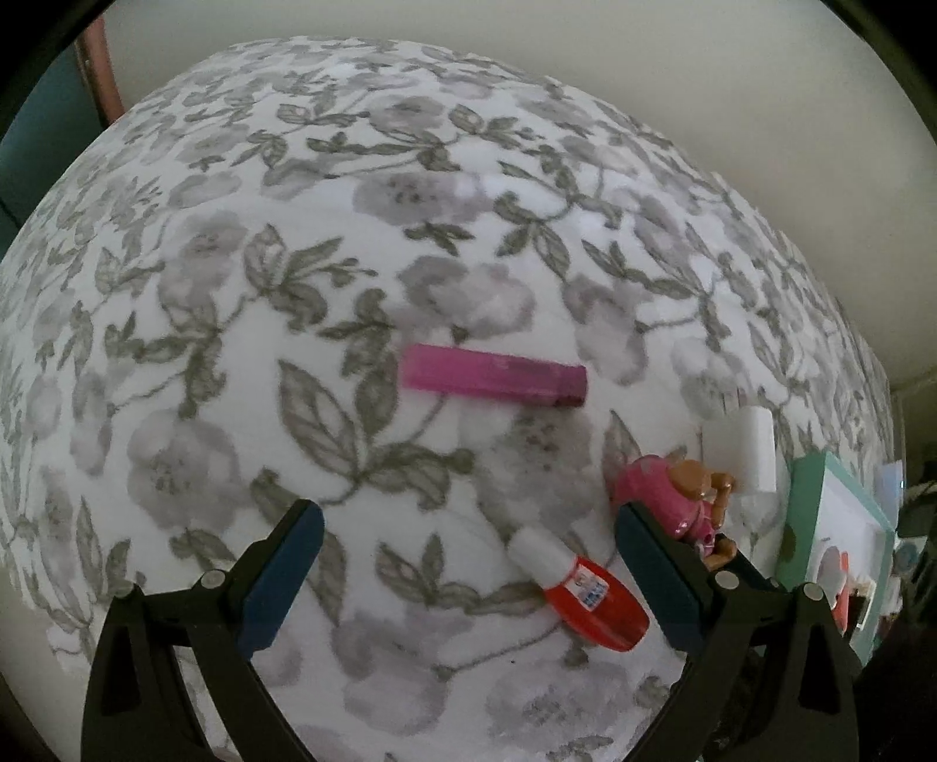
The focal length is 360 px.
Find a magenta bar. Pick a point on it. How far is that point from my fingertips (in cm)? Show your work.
Where the fingertips would meet: pixel (466, 497), depth ~ 13.1 cm
Magenta bar: pixel (431, 368), depth ~ 14.7 cm
Ahead = object depth - fingertip depth = 14.7 - 13.1 = 1.6 cm
Right of the fingertips ~ -1.4 cm
Down from the fingertips ~ -4.9 cm
Total distance = sqrt(ahead**2 + right**2 + down**2) = sqrt(1.6**2 + (-1.4)**2 + (-4.9)**2) = 5.3 cm
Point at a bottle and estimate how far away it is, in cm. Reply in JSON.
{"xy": [584, 594], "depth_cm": 12.0}
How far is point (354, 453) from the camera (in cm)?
14.1
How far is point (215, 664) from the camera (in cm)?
4.0
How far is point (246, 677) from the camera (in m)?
0.040
